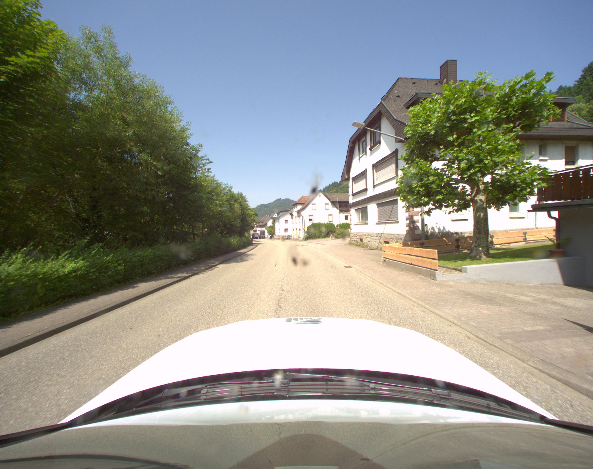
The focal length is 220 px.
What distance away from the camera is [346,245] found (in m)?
21.6

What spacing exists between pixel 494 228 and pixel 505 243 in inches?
79.0

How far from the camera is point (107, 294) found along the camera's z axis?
20.9ft

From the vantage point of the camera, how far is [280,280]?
747 cm

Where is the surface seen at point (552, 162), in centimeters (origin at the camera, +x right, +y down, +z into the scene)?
(1525, -421, 1342)

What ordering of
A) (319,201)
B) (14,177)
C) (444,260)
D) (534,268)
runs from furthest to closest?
1. (319,201)
2. (444,260)
3. (534,268)
4. (14,177)

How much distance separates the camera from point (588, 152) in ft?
45.0

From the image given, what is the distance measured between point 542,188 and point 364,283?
6.46 meters

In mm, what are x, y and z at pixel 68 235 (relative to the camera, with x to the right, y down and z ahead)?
(-10128, 83, 9675)

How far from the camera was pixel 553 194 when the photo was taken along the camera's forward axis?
22.0 feet

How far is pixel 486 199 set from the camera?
794 cm

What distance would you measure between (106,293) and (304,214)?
1861 inches

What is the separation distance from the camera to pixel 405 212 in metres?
12.8

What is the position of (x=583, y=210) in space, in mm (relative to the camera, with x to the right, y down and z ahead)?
(8237, -640, 6450)

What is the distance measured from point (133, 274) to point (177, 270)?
2.46 m

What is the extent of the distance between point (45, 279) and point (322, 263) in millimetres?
9390

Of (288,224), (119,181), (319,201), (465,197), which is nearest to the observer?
(465,197)

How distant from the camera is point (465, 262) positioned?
752 centimetres

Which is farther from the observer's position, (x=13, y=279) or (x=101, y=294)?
(x=101, y=294)

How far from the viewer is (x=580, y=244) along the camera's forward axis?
6573mm

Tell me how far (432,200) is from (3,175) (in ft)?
39.8

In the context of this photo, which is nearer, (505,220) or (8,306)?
(8,306)

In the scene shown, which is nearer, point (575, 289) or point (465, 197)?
point (575, 289)
